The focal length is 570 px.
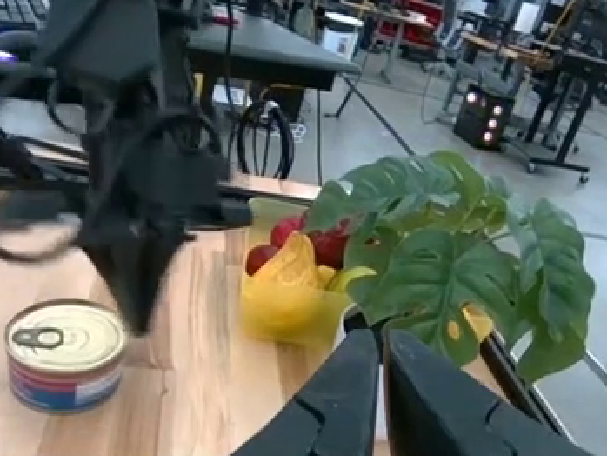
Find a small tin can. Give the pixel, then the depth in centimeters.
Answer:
[66, 357], 40.3 centimeters

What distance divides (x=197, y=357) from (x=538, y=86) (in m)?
5.234

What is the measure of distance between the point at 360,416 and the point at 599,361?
103.52 inches

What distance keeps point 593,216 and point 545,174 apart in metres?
0.806

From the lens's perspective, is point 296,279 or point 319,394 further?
point 296,279

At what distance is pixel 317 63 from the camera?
1.148 metres

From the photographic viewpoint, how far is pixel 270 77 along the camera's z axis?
114.0cm

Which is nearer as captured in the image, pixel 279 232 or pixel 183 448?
pixel 183 448

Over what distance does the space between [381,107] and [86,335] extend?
5136 millimetres

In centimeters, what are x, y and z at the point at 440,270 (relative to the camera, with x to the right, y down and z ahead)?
(8.5, 2.6, 34.5)

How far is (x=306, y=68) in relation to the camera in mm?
1149

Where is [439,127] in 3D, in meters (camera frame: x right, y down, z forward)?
(1.245, -0.908, 5.168)

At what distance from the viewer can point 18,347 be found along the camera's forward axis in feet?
1.326

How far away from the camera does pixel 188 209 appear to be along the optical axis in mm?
389

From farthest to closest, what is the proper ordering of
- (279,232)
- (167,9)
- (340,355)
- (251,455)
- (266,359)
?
(279,232), (266,359), (167,9), (340,355), (251,455)

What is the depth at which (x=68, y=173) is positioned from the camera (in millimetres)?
724

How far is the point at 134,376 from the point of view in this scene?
1.494 feet

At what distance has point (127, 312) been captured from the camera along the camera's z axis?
0.403 meters
